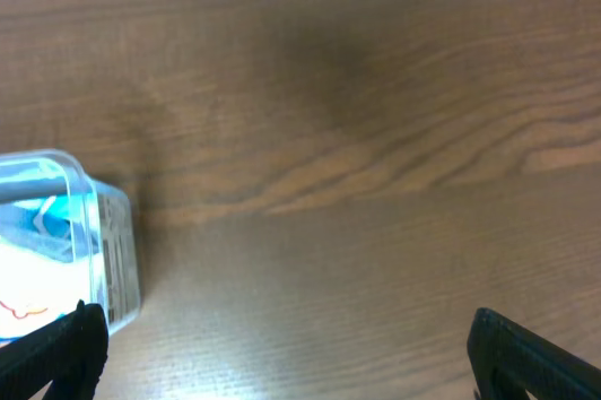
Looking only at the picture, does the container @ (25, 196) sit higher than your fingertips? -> Yes.
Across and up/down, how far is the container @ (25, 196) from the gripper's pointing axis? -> It's 20.1 centimetres to the left and 4.0 centimetres down.
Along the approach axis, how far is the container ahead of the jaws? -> Estimated 18.1 centimetres.
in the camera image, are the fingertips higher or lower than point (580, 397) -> The fingertips are higher in the camera image.
